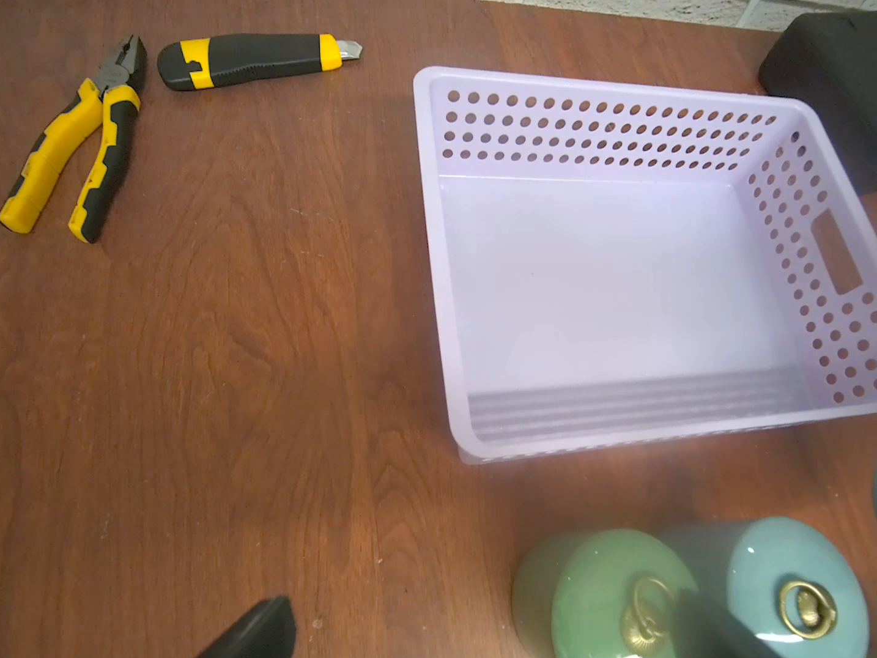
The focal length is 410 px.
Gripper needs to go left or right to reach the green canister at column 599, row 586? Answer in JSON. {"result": "right"}
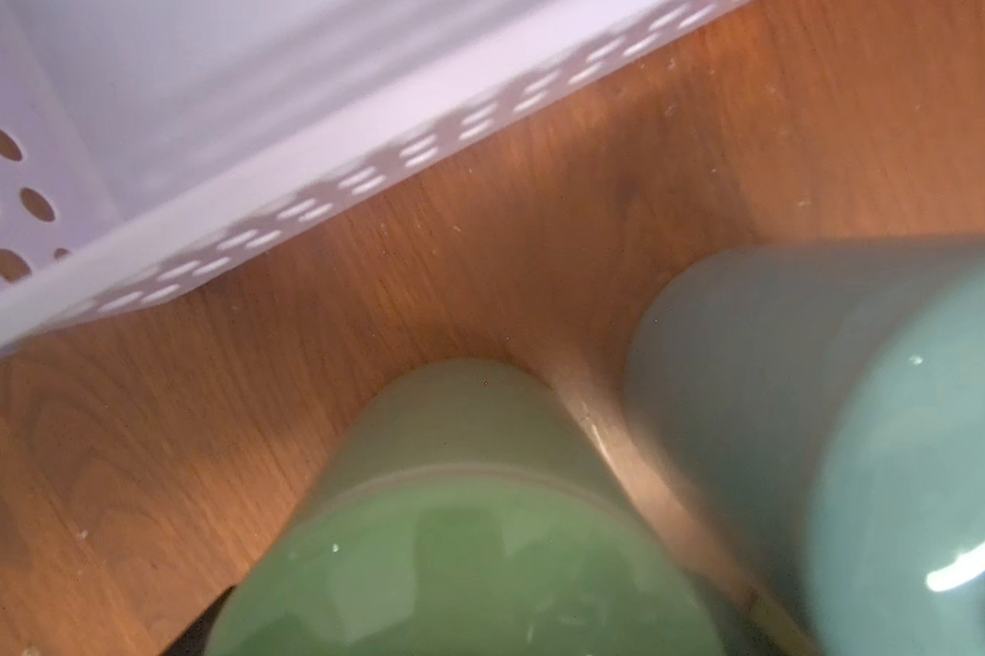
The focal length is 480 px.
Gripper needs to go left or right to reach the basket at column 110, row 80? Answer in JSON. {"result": "left"}
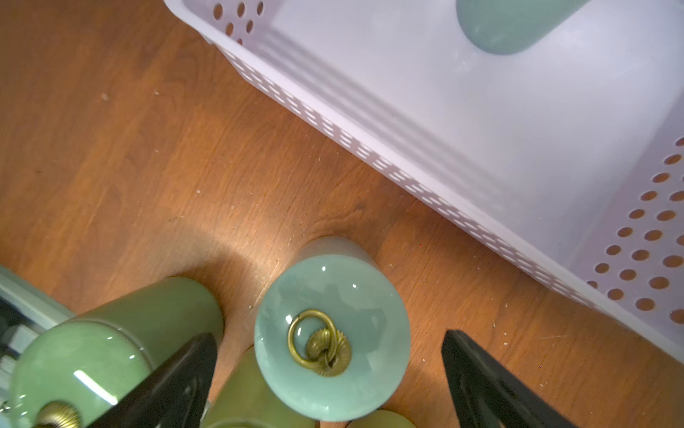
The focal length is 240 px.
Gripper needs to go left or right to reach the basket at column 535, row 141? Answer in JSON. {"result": "right"}
